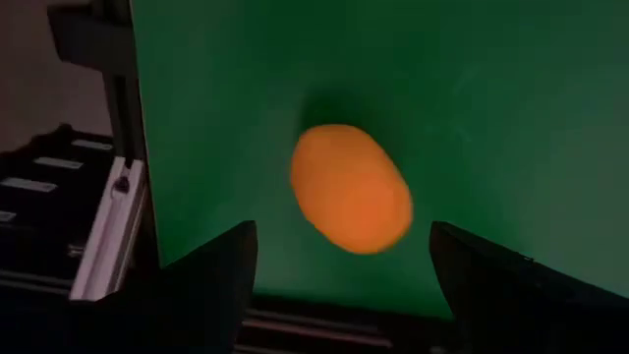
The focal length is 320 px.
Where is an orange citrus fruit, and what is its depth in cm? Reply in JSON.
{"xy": [350, 187], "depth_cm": 14.7}
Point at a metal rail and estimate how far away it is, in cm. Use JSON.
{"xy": [103, 241], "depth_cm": 21.0}
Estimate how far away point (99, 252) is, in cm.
20.8
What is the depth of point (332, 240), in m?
0.165
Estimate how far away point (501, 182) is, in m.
0.201
